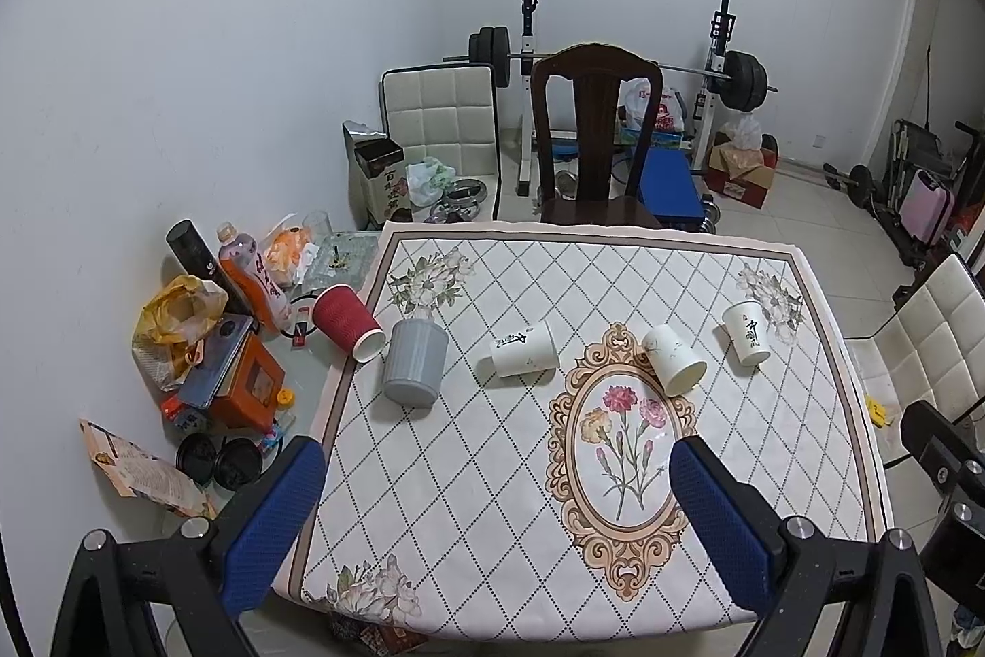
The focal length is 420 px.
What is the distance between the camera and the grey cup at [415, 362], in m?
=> Somewhere near 0.544 meters.
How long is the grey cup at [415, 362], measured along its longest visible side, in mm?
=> Maybe 122 millimeters.
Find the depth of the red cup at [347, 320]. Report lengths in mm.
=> Depth: 604 millimeters.
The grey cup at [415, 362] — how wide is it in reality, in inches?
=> It's about 3.2 inches across.
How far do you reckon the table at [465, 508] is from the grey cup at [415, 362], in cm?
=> Roughly 20.2 centimeters in a straight line.
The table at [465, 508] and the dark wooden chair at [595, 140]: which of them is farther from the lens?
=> Farther: the dark wooden chair
